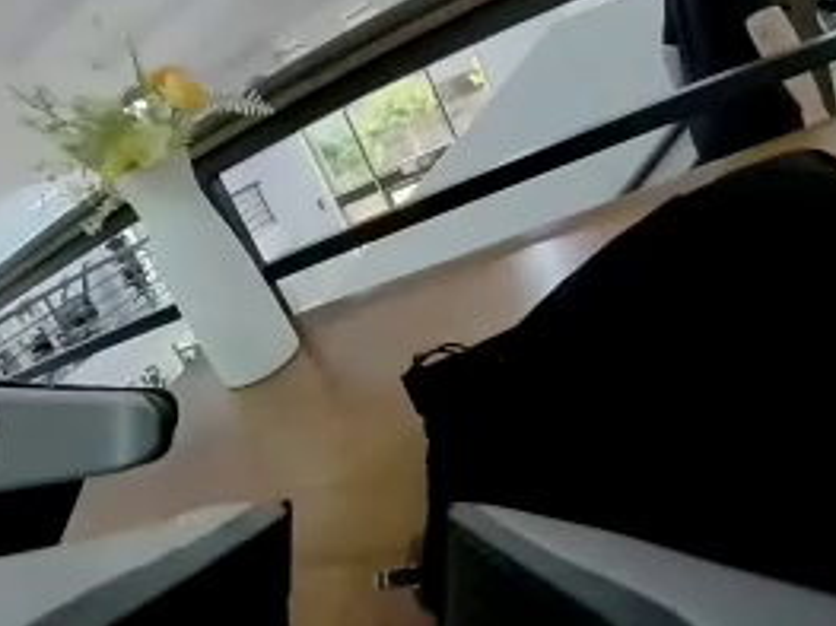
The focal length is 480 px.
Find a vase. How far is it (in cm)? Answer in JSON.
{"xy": [205, 265], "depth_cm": 46.5}
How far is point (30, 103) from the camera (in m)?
0.39
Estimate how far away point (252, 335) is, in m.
0.48
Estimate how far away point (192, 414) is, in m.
0.48
